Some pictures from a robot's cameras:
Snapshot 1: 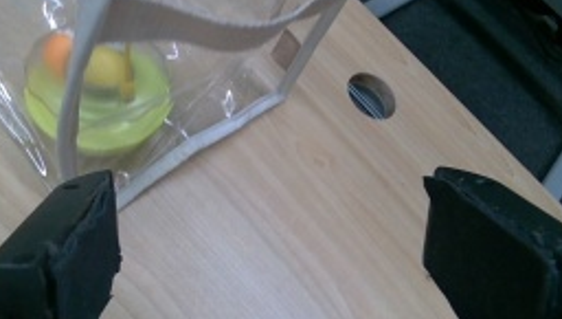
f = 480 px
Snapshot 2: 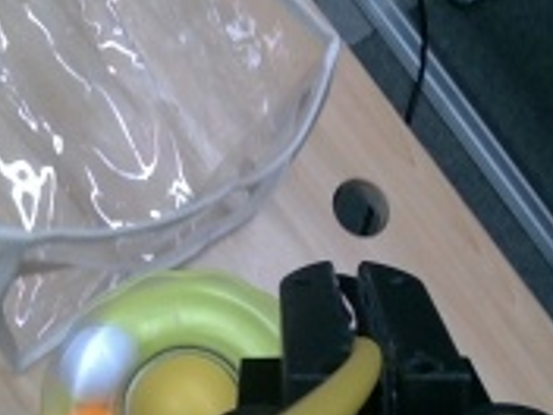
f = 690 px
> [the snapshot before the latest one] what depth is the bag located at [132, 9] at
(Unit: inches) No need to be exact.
The camera's distance to the bag located at [132, 9] comes out to 6 inches.
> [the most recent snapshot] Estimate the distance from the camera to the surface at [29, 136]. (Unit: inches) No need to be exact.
The surface at [29, 136] has a depth from the camera of 19 inches.
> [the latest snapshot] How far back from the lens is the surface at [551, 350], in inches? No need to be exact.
Judging by eye, the surface at [551, 350] is 22 inches from the camera.
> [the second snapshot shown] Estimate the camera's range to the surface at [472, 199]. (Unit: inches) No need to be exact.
The range from the camera to the surface at [472, 199] is 55 inches.
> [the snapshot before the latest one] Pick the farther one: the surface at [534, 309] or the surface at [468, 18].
Of the surface at [534, 309] and the surface at [468, 18], the one sitting further away is the surface at [468, 18].
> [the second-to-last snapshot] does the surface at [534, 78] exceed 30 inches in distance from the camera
Yes.
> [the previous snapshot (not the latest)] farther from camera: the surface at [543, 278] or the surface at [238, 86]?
Of the surface at [543, 278] and the surface at [238, 86], the one with the larger depth is the surface at [238, 86].
